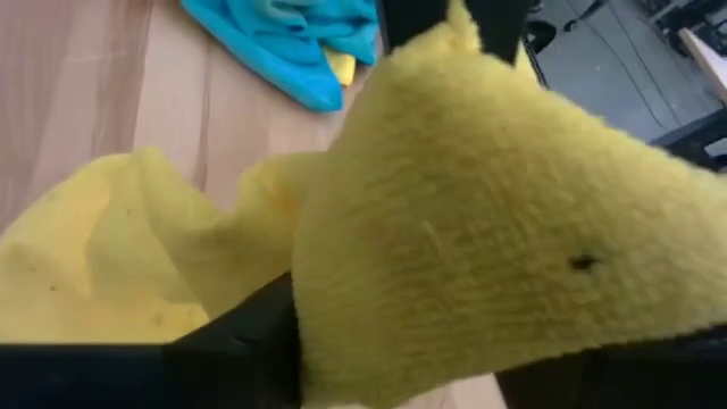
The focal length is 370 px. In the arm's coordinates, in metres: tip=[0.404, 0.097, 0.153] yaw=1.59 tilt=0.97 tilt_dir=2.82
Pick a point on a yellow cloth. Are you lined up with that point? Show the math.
Yellow cloth: pixel (435, 225)
Going straight down, the gripper lands at: (272, 351)
Offset right in the image: about -0.022 m (measured parallel to the ground, though from here the point appears right of the landing spot)
Offset up in the image: about -0.013 m (measured parallel to the ground, though from here the point appears above the landing spot)
Image right, in the arm's axes = (cos(yaw), sin(yaw)) = (cos(1.59), sin(1.59)) = (-0.019, 1.000)
Image up, in the arm's axes = (-sin(yaw), cos(yaw)) = (-1.000, -0.019)
Move = offset right * image right + offset up * image up = -0.022 * (-0.019, 1.000) + (-0.013) * (-1.000, -0.019) = (0.013, -0.022) m
New position = tip + move = (0.404, 0.097) + (0.013, -0.022) = (0.417, 0.075) m
Length of the move = sqrt(0.013^2 + (-0.022)^2) = 0.026 m
Lined up (within 0.02 m)? 0.026 >= 0.02, so no
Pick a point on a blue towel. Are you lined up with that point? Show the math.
Blue towel: pixel (276, 32)
Going straight down, the gripper lands at: (272, 351)
Offset right in the image: about -0.039 m
Offset up in the image: about 0.258 m
Image right, in the arm's axes = (cos(yaw), sin(yaw)) = (cos(1.59), sin(1.59)) = (-0.019, 1.000)
Image up, in the arm's axes = (-sin(yaw), cos(yaw)) = (-1.000, -0.019)
Move = offset right * image right + offset up * image up = -0.039 * (-0.019, 1.000) + 0.258 * (-1.000, -0.019) = (-0.257, -0.044) m
New position = tip + move = (0.404, 0.097) + (-0.257, -0.044) = (0.147, 0.053) m
Length of the move = sqrt((-0.257)^2 + (-0.044)^2) = 0.261 m
Lined up (within 0.02 m)? 0.261 >= 0.02, so no
